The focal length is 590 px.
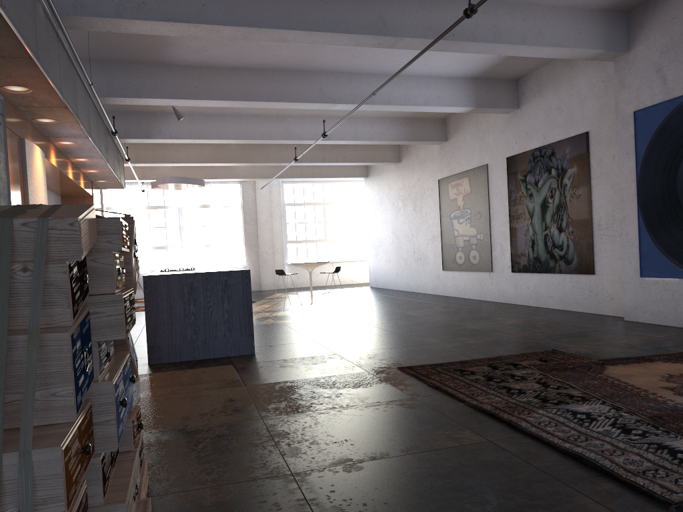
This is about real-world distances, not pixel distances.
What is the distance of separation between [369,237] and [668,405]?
1532 centimetres

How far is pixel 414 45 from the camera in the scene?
690 centimetres

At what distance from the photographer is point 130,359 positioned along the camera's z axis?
2.57 m

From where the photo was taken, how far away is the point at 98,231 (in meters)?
2.03

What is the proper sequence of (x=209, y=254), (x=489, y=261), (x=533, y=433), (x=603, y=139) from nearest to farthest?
(x=533, y=433) → (x=603, y=139) → (x=489, y=261) → (x=209, y=254)

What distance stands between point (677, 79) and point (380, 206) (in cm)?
1124

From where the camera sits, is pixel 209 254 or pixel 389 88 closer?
pixel 389 88

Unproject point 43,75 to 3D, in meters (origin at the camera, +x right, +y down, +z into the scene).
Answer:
(-2.73, -1.63, 4.98)

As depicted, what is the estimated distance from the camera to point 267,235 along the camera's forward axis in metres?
20.3

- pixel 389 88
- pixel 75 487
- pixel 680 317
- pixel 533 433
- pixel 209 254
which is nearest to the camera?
pixel 75 487

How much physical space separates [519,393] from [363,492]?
191 centimetres

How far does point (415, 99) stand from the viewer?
9774 mm

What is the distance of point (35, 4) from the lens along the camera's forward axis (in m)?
4.70

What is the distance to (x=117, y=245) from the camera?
205 cm

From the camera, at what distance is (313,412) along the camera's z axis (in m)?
4.06

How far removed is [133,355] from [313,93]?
717 cm

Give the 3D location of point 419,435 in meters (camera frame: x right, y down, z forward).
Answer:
(0.31, 0.97, 3.43)

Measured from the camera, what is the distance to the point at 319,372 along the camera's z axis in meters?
5.44

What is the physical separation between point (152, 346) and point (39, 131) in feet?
9.67

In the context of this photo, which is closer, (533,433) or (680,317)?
(533,433)

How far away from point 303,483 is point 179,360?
4.05 metres

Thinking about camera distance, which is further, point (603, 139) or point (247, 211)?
point (247, 211)

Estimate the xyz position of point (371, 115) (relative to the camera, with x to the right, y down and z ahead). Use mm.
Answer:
(92, -3227, 12432)
